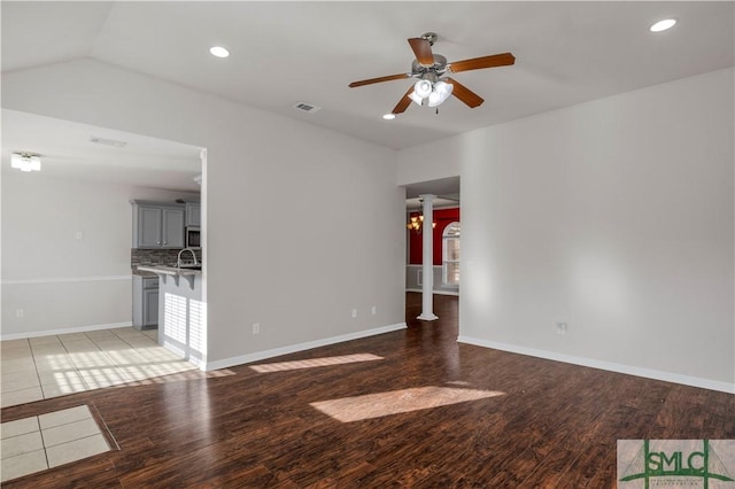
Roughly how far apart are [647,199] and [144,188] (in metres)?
7.66

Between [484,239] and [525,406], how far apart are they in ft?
8.13

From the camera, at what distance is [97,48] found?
308 centimetres

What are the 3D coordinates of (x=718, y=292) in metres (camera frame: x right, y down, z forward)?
(3.27, 0.44, 3.47)

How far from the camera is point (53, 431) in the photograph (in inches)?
105

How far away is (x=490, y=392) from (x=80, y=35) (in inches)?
175

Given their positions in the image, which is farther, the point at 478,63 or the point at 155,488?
the point at 478,63

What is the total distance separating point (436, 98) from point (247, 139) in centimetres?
252

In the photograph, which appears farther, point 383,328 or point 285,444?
point 383,328

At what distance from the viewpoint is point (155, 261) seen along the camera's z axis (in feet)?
22.8

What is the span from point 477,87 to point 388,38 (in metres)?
1.30

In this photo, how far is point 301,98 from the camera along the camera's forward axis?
13.5ft

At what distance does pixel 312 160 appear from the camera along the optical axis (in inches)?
198

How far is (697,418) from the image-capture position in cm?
288

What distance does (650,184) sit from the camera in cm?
382

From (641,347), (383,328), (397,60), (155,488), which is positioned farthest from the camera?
(383,328)

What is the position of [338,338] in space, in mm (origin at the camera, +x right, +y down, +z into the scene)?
(-417, 1333, 5293)

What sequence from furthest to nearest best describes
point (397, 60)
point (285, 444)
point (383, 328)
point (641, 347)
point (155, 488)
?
point (383, 328)
point (641, 347)
point (397, 60)
point (285, 444)
point (155, 488)

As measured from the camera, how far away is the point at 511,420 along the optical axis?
9.39 feet

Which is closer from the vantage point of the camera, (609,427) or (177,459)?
(177,459)

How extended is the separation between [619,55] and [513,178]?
72.1 inches

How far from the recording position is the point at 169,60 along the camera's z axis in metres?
3.28

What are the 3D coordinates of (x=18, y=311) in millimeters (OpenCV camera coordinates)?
(-5278, 1017, 5629)
